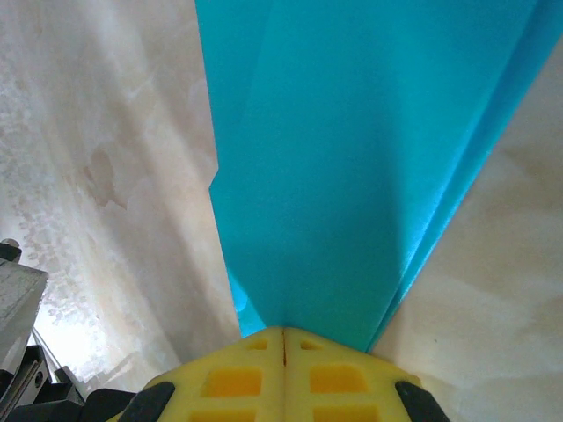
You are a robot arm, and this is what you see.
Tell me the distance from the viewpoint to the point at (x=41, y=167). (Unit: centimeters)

Approximately 23.5 cm.

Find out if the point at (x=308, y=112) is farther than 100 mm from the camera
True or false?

False.

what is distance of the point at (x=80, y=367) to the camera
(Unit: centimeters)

Approximately 36.4 cm.

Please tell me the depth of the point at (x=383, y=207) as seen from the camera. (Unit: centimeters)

Approximately 6.5 cm.

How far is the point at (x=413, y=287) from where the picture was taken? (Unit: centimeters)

Approximately 6.4 cm.

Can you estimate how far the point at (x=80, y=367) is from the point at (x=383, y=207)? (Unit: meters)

Approximately 0.414 m.

